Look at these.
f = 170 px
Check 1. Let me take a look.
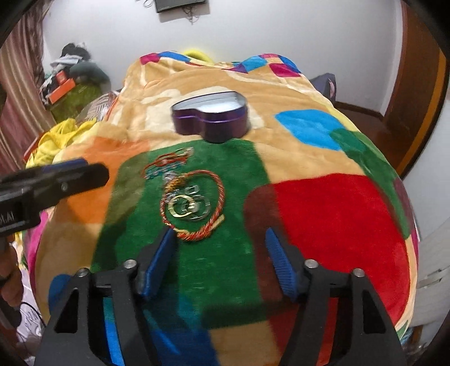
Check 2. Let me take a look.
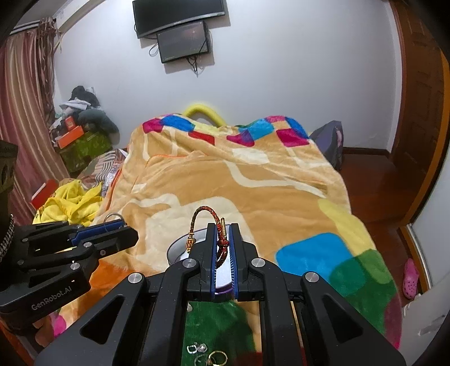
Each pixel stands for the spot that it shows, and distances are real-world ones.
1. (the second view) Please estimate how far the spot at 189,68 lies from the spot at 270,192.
1326 millimeters
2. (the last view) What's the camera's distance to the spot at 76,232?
112 millimeters
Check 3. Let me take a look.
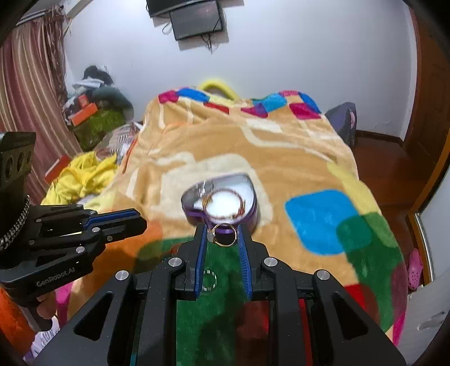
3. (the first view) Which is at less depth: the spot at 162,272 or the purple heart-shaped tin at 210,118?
The spot at 162,272
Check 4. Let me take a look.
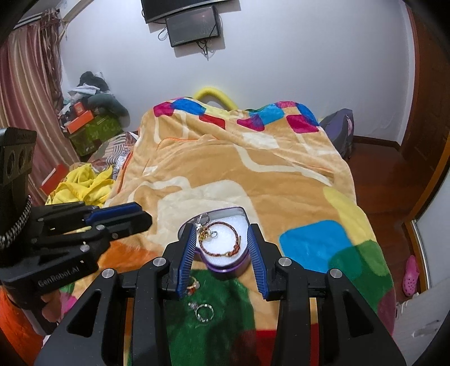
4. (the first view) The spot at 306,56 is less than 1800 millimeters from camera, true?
Yes
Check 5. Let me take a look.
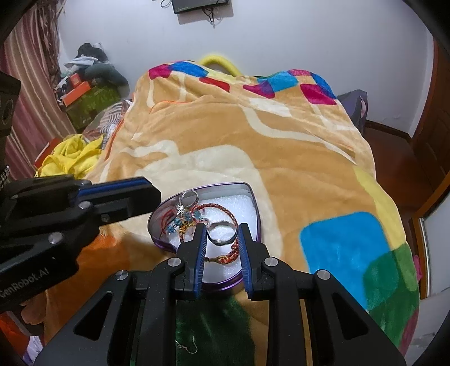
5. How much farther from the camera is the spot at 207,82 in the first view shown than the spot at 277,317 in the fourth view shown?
170 millimeters
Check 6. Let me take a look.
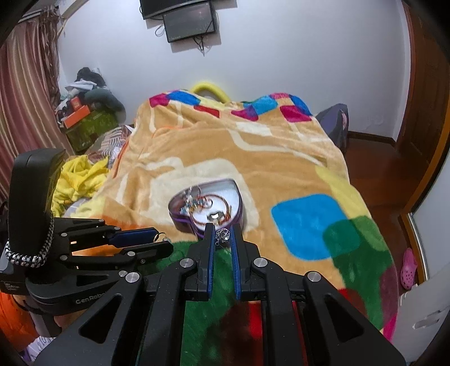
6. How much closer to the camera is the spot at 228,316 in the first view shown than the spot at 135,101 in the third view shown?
1422 millimeters
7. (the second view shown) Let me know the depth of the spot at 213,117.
1368 millimeters
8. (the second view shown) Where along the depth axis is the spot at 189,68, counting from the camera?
1151 millimeters
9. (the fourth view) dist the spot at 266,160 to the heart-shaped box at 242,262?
230 millimeters
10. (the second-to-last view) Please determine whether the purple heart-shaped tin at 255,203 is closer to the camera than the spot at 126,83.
Yes
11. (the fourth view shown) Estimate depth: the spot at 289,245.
210 millimeters
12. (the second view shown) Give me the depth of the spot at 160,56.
1030 millimeters
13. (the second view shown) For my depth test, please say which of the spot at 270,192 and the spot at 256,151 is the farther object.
The spot at 256,151
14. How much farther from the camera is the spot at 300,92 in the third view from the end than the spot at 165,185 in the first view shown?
1006 millimeters
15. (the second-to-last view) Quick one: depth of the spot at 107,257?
154 millimeters
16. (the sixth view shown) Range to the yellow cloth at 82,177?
528 millimeters
